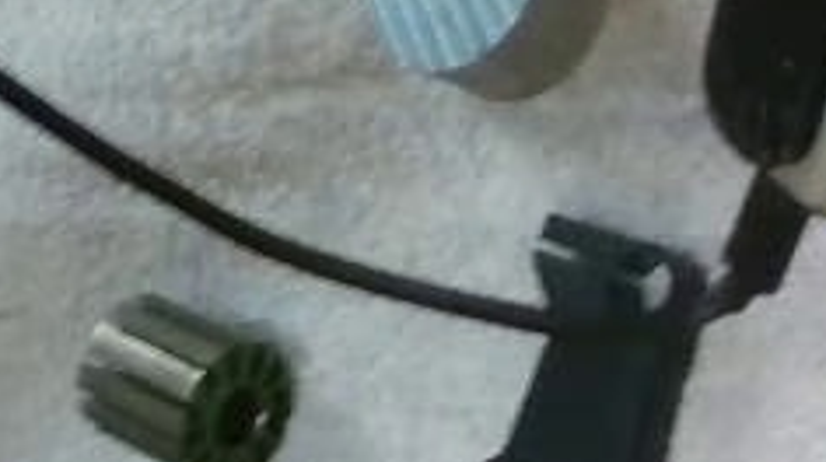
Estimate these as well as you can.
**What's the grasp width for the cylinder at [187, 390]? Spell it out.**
four centimetres

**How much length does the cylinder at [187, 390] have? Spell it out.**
five centimetres

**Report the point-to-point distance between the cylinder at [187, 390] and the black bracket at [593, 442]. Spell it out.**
ten centimetres

